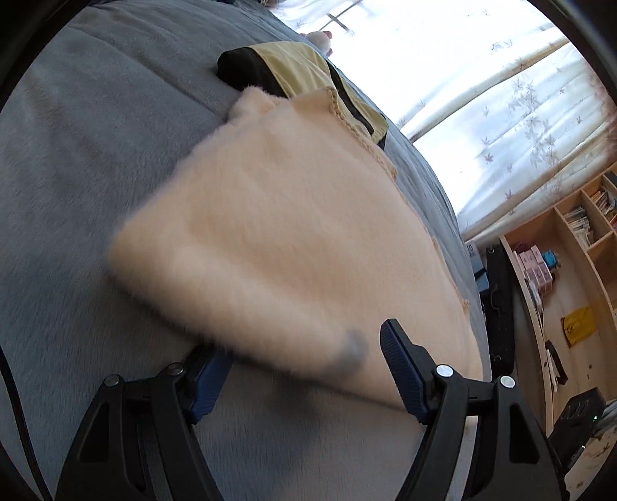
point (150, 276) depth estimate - 3 inches
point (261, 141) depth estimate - 6 inches
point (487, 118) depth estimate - 32 inches
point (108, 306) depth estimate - 3 inches
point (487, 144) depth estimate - 36 inches
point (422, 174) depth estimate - 33 inches
